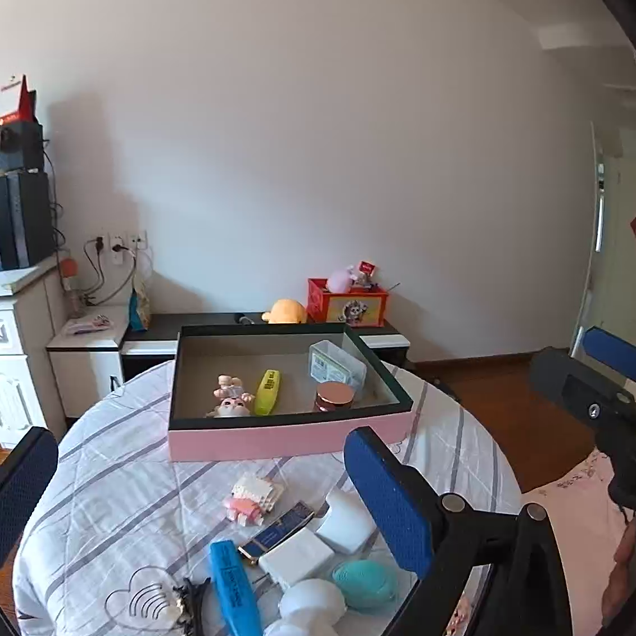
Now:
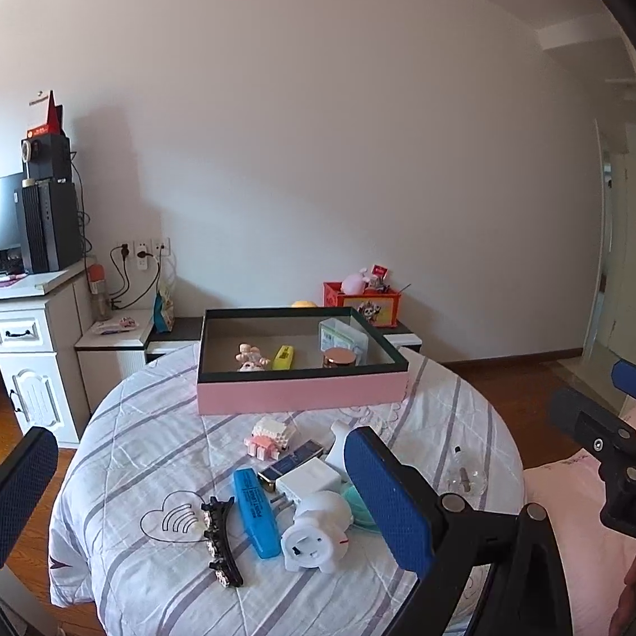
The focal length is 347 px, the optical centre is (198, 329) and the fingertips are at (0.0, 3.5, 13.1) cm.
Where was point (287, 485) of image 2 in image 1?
[273, 565]
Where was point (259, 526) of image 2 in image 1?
[239, 617]
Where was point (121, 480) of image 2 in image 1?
[82, 549]
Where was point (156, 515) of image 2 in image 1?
[122, 596]
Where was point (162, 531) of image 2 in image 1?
[129, 616]
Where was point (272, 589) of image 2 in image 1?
out of view
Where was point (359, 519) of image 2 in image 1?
[353, 604]
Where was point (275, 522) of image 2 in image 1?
[257, 610]
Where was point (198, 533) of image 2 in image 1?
[170, 619]
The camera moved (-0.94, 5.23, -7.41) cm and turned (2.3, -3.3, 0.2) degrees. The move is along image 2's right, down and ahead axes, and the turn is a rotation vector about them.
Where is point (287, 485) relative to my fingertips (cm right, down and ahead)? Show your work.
Same point in image 1: (273, 565)
Lens distortion: too large to triangulate
Depth ≈ 28.2 cm
Right of the camera ≈ 8.1 cm
Down from the camera ≈ 14.0 cm
From the fingertips = (right, down, depth) − fingertips = (8.1, 14.0, 28.2) − (0.0, 3.5, 13.1) = (8.1, 10.5, 15.1) cm
If I closed now, would that point be between the fingertips? no
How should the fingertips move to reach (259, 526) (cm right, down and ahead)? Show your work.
Same point in image 1: (239, 617)
Lens distortion: too large to triangulate
Depth ≈ 24.6 cm
Right of the camera ≈ 5.0 cm
Down from the camera ≈ 16.0 cm
From the fingertips = (right, down, depth) − fingertips = (5.0, 16.0, 24.6) − (0.0, 3.5, 13.1) = (5.0, 12.5, 11.5) cm
If I closed now, would that point be between the fingertips? no
